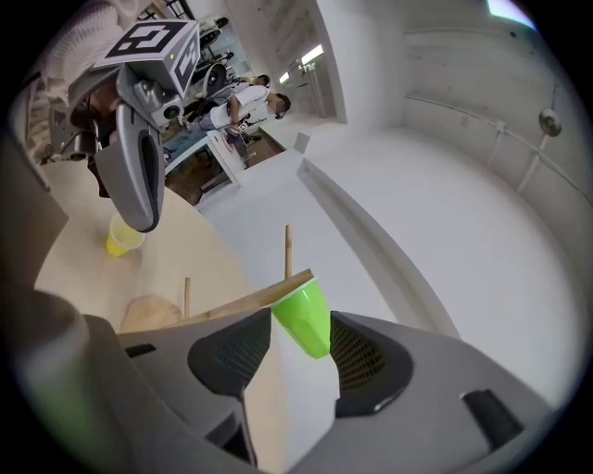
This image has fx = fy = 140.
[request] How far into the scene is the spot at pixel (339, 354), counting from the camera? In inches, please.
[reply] Relative to the camera, the spot at pixel (339, 354) sits at a depth of 3.3 in.
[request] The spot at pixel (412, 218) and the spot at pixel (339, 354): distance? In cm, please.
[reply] Measured in 3D, the distance from the spot at pixel (412, 218) to the spot at pixel (339, 354) is 79.7 cm.
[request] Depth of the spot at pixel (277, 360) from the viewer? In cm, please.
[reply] Seen from the camera, the spot at pixel (277, 360) lies at a depth of 52.2 cm.
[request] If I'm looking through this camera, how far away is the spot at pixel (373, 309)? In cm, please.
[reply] The distance from the camera to the spot at pixel (373, 309) is 57.5 cm.
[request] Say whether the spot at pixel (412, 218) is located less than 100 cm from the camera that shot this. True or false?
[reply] true
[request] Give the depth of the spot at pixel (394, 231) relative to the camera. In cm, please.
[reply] The z-distance from the camera to the spot at pixel (394, 231) is 60.6 cm.
